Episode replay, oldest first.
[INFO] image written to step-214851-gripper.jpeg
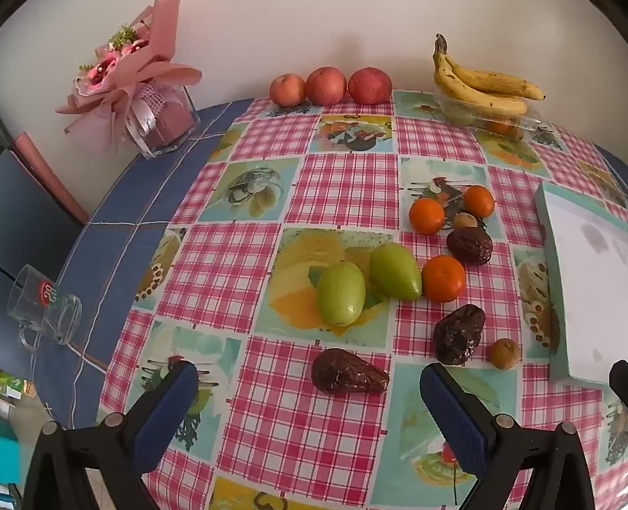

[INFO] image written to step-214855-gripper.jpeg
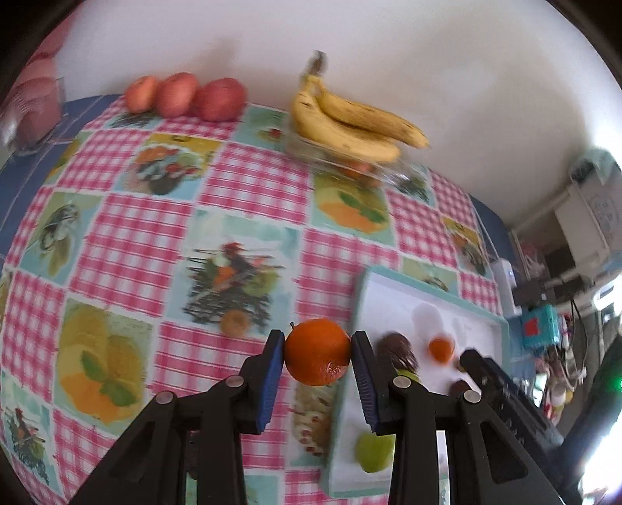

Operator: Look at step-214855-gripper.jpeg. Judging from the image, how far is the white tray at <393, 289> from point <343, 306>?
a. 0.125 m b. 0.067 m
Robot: b
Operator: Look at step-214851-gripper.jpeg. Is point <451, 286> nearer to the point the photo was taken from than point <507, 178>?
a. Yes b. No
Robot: a
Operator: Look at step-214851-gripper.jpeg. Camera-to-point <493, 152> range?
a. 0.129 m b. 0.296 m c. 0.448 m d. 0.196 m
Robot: b
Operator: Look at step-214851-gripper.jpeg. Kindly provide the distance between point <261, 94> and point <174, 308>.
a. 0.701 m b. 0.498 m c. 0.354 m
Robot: b
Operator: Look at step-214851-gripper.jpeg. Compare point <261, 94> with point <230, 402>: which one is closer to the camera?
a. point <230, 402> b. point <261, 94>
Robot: a
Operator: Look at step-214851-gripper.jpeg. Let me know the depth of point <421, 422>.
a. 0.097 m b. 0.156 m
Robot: b
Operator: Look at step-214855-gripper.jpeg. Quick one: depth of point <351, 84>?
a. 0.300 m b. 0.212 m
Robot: a
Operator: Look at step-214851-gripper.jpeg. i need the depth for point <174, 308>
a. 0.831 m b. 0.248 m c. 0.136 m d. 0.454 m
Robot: b
